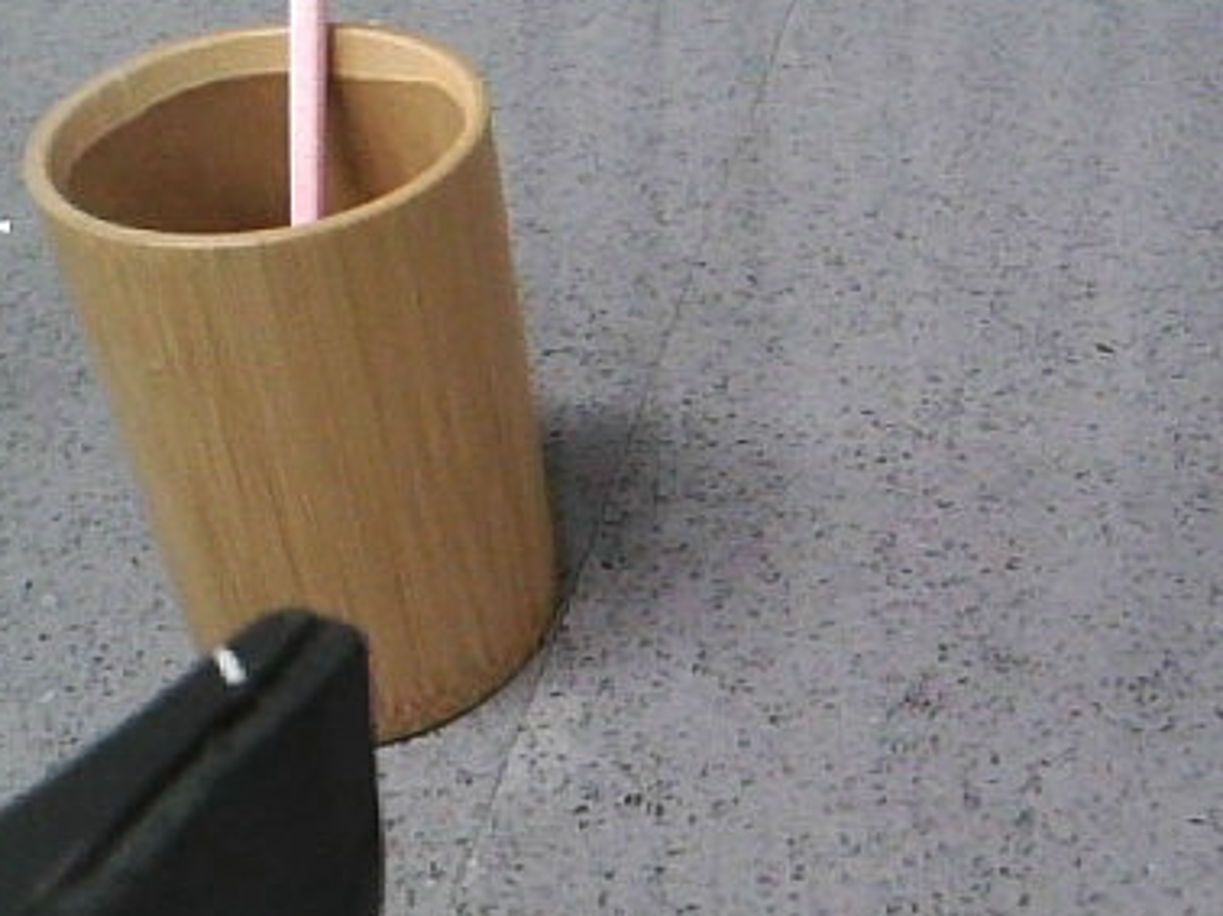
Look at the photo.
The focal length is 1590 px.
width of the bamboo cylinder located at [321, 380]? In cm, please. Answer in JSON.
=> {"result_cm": 7.6}
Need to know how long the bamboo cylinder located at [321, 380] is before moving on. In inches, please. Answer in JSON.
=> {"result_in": 5.9}
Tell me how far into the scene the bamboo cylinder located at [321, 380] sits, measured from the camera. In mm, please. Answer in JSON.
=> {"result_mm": 284}
